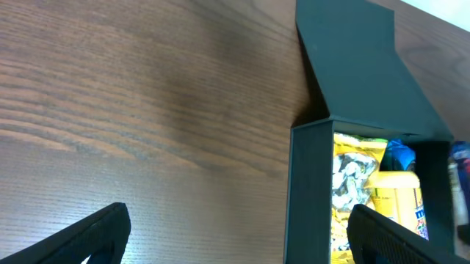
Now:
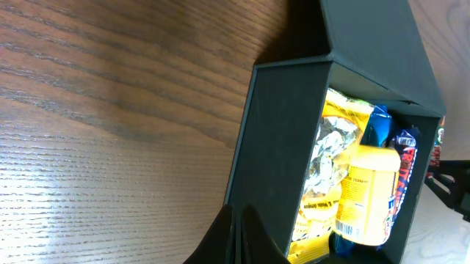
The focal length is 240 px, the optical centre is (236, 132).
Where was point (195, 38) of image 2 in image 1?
[243, 109]
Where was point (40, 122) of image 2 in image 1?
[165, 158]
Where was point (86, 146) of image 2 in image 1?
[185, 172]
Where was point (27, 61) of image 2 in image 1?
[162, 128]
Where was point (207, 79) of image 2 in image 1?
[252, 132]
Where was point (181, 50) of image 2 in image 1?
[235, 116]
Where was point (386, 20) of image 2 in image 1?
[375, 82]
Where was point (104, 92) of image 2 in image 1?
[195, 142]
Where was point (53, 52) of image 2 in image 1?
[173, 123]
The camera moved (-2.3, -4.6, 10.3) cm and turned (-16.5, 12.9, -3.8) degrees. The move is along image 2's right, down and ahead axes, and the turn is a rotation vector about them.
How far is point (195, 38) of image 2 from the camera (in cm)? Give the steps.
Match in image 1: (243, 109)
Lens distortion: small
With the camera's turn undone = (243, 109) rotated by (16.5, -12.9, 3.8) degrees = (191, 32)
Disparity in y = 32 - 38 = -6 px, too small to triangulate
Depth by eye ≈ 18.2 cm
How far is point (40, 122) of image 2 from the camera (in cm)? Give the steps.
Match in image 1: (165, 158)
Lens distortion: small
With the camera's turn undone = (165, 158) rotated by (16.5, -12.9, 3.8) degrees = (100, 80)
Disparity in x = 100 - 40 = 60 px
Pixels from centre = 100 - 236 = -136 px
Depth = (focal length · move right - pixels from centre · move ahead) / disparity = (240 · (-2.3) - (-136) · 10.3) / 60 = (-552 - (-1400.8)) / 60 = 848.8 / 60 = 14.1 cm
